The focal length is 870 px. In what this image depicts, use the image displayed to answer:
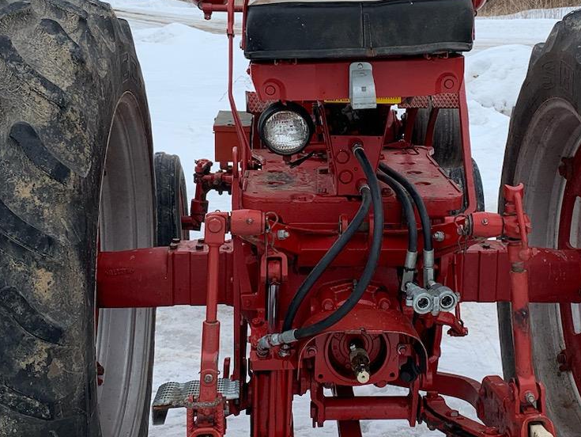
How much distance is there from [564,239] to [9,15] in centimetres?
195

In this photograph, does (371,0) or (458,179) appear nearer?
(371,0)

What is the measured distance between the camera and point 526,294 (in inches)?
86.6

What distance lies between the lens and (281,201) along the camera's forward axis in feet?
8.03

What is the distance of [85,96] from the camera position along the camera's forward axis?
2115 mm

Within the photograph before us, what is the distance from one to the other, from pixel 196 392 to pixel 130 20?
25.8 m

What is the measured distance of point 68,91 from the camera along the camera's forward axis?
2.07m

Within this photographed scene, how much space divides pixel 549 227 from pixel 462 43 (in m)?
1.26

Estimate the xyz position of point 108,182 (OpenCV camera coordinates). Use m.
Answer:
(-0.62, -0.13, 3.03)

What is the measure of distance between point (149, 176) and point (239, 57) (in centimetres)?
1137

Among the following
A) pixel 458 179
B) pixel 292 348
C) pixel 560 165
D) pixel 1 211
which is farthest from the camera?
pixel 458 179

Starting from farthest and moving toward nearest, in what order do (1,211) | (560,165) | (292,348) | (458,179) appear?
(458,179) → (560,165) → (292,348) → (1,211)

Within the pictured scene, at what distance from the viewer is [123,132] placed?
114 inches

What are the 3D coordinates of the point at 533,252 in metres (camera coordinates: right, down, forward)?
(0.69, 0.10, 2.42)

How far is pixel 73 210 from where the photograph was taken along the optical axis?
1998 mm

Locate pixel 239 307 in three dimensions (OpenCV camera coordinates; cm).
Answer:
(-14, 24, 243)

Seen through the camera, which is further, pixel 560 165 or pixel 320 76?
pixel 560 165

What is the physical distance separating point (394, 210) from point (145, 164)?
1.03 meters

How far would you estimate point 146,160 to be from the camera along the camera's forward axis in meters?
3.09

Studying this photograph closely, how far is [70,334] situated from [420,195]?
3.20 ft

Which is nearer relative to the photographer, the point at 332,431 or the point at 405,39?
the point at 405,39

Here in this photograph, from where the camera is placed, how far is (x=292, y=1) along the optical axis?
2036mm

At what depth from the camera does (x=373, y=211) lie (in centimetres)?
219
